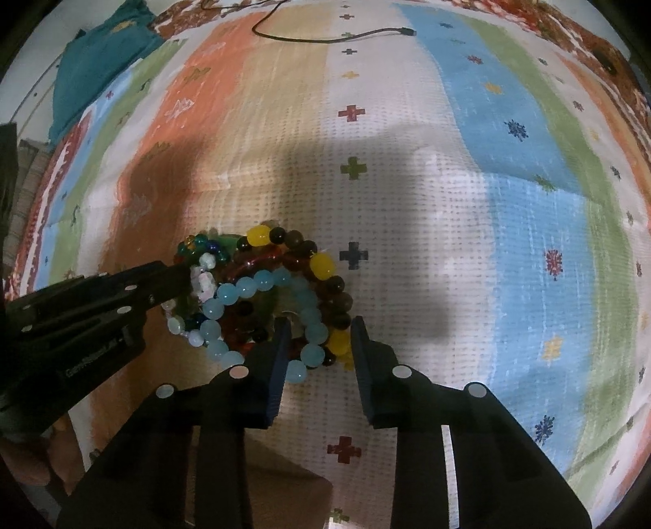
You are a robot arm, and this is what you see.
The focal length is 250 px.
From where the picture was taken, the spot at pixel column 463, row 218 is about 132 mm away.
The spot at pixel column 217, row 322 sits 128 mm from the camera.
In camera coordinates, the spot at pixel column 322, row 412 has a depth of 123 mm.
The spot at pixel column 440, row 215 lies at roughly 135 mm from the camera.
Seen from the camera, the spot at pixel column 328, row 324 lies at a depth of 125 mm.
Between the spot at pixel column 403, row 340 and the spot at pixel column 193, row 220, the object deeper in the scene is the spot at pixel column 193, row 220.
